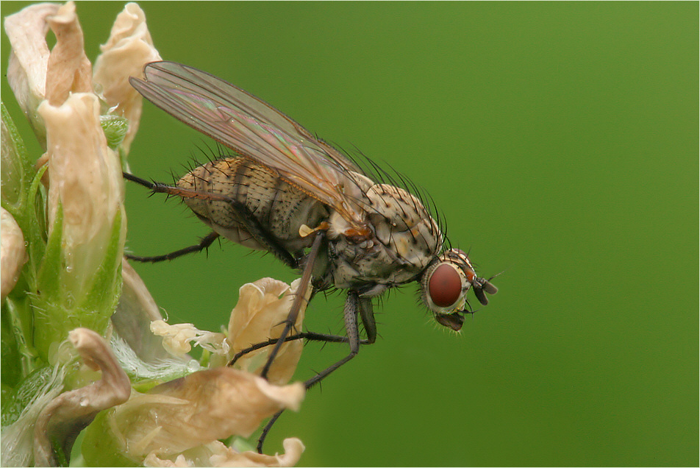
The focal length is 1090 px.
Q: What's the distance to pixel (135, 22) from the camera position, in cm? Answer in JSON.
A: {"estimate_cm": 2.4}
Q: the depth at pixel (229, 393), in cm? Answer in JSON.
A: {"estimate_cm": 2.0}
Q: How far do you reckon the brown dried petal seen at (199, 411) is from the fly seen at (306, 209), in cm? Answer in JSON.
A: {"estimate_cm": 0.8}
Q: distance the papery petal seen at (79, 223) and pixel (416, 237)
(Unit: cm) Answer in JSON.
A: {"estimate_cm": 1.0}
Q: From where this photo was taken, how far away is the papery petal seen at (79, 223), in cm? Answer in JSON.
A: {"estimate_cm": 2.0}
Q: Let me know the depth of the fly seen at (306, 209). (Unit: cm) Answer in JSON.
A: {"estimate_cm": 2.7}
